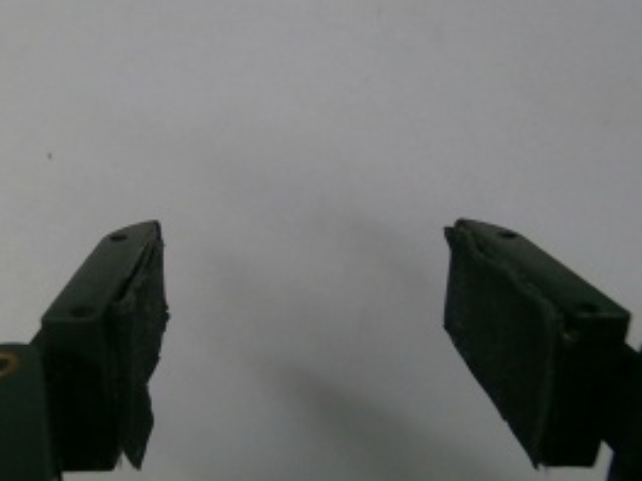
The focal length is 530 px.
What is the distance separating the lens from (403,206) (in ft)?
0.563

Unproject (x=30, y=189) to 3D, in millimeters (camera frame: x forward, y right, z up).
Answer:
(157, -91, 16)

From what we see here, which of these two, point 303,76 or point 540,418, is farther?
point 303,76

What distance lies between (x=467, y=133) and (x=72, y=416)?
15.8 centimetres

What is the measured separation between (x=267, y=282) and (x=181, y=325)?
27mm

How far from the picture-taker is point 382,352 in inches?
5.95

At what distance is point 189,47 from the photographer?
0.616 ft

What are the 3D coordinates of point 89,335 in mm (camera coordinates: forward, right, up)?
(64, -29, -12)

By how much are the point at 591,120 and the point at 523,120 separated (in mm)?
25

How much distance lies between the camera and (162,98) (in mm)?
177

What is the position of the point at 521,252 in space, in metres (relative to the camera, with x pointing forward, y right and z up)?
(0.088, 0.031, -0.002)

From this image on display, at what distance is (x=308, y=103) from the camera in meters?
0.184

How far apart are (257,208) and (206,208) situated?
16mm

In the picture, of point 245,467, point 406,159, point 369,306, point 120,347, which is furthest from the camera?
point 406,159

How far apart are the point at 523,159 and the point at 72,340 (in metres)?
0.162

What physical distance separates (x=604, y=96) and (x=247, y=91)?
13.0 centimetres

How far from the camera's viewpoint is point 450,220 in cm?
17.2

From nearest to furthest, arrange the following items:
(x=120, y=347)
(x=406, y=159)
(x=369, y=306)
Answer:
1. (x=120, y=347)
2. (x=369, y=306)
3. (x=406, y=159)

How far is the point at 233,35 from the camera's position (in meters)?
0.193

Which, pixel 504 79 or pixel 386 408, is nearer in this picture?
pixel 386 408

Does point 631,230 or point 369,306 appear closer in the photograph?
point 369,306

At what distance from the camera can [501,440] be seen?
14.6 cm

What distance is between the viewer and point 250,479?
133 mm
